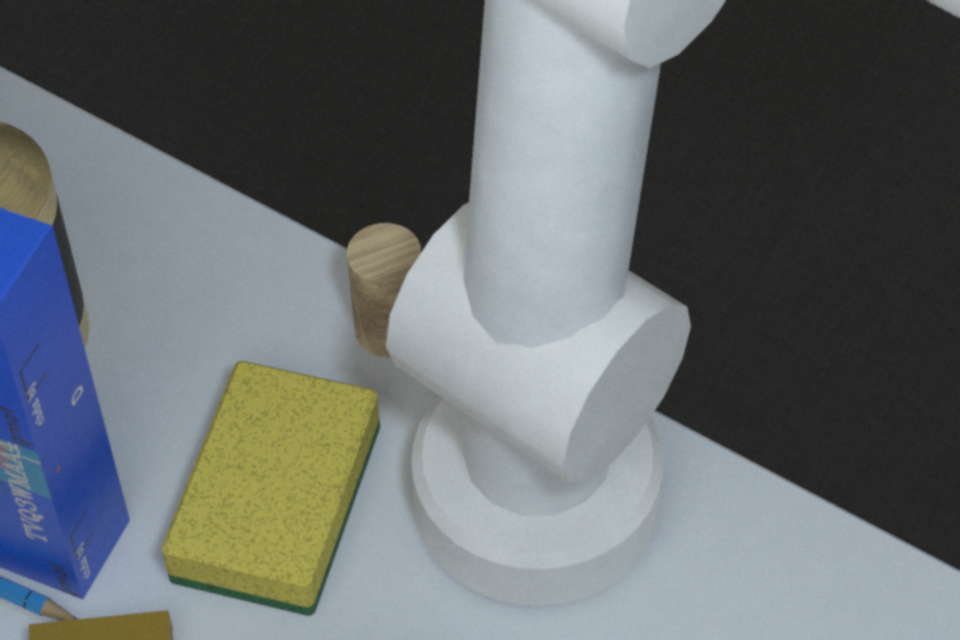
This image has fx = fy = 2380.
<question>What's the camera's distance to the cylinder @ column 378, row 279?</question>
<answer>About 2.9 ft</answer>
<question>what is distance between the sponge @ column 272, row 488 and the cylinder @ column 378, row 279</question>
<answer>About 0.3 ft</answer>
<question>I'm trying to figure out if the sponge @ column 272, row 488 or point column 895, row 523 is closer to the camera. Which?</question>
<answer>The sponge @ column 272, row 488</answer>
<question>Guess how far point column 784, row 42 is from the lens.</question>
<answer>About 6.8 ft</answer>
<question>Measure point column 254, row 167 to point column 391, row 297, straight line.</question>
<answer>About 3.7 ft</answer>
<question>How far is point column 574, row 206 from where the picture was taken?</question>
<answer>About 2.4 ft</answer>
